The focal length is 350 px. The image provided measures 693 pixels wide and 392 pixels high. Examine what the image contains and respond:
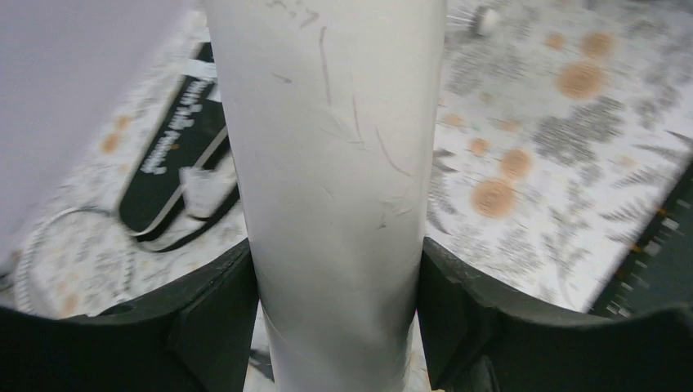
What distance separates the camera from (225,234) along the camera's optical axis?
1.458 feet

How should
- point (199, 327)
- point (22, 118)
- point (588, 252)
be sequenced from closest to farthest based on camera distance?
point (199, 327), point (588, 252), point (22, 118)

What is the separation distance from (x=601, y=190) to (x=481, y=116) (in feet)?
0.433

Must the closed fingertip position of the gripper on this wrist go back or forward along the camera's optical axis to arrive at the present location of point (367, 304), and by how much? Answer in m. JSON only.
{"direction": "back", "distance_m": 0.043}

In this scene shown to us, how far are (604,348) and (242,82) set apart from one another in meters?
0.081

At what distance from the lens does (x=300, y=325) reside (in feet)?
0.364

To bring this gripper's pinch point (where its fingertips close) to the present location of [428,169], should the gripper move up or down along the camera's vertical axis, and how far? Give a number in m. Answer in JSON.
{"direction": "up", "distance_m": 0.028}

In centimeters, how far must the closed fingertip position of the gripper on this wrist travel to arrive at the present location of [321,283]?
4.9

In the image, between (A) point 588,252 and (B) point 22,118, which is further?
(B) point 22,118

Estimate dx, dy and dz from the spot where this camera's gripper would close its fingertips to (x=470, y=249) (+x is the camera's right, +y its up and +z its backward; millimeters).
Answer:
(120, -29, -190)

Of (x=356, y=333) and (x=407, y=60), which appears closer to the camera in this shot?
(x=407, y=60)

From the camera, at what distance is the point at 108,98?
1.960ft

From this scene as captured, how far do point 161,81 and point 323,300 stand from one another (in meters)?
0.605

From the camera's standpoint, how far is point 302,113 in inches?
3.07

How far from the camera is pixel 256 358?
0.376 metres

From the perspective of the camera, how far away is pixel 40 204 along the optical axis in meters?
0.600

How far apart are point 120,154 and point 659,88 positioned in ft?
2.291

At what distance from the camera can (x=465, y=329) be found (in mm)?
85

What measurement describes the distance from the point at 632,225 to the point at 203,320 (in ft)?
1.164

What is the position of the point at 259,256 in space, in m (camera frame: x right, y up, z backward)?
(-0.027, -0.017, -0.108)

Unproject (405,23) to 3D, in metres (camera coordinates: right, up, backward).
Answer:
(0.012, 0.037, -0.074)

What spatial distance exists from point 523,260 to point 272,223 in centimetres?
29.3

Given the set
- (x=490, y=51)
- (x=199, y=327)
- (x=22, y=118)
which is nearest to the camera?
(x=199, y=327)

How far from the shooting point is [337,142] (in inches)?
3.19

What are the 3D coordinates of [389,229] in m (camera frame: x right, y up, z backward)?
(0.011, -0.008, -0.097)

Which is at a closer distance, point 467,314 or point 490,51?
point 467,314

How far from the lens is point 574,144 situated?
1.091 ft
